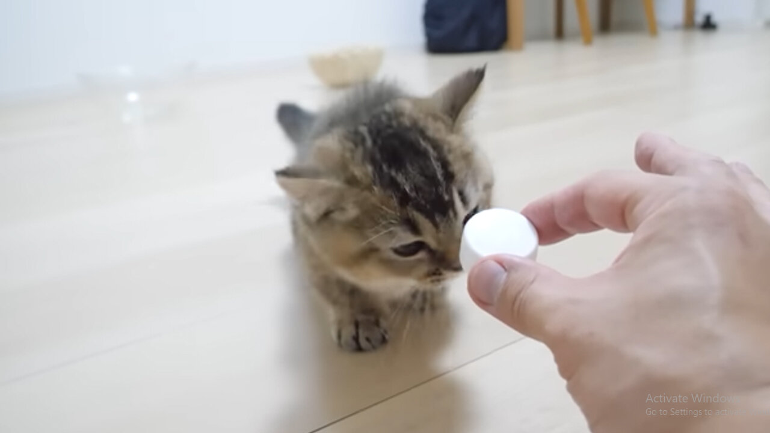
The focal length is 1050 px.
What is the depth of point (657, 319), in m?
0.344
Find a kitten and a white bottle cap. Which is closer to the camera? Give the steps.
Kitten: at (382, 199), depth ≈ 48.0 cm
White bottle cap: at (497, 236), depth ≈ 43.1 cm
Depths: 43.1 < 48.0
Answer: white bottle cap
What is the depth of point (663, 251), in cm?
35.6
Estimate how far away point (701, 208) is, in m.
0.362
